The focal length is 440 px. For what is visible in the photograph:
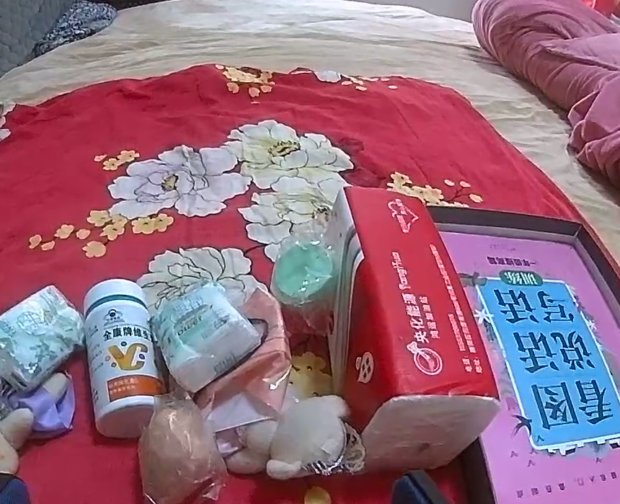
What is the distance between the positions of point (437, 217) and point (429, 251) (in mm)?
148

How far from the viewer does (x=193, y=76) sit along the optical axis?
667mm

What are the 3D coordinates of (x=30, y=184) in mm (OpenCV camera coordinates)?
(-340, -102, 474)

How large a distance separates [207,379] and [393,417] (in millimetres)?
108

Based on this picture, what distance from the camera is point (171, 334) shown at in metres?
0.25

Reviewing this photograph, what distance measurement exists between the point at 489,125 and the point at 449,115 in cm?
6.7

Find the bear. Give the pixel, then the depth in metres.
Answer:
(308,435), 0.215 metres

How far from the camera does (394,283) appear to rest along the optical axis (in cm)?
25.3

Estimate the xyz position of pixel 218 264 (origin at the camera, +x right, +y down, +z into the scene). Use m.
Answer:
(-0.076, 0.010, 0.367)

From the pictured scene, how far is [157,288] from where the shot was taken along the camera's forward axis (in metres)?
0.35

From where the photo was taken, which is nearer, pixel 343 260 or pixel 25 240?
pixel 343 260

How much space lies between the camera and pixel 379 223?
0.29 m

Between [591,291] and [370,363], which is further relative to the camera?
[591,291]

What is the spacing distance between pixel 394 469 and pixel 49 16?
5.549 ft

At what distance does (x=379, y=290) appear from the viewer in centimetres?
24.7

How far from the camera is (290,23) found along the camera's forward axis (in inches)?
47.61

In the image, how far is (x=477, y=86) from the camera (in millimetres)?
875

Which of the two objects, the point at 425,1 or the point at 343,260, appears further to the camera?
the point at 425,1
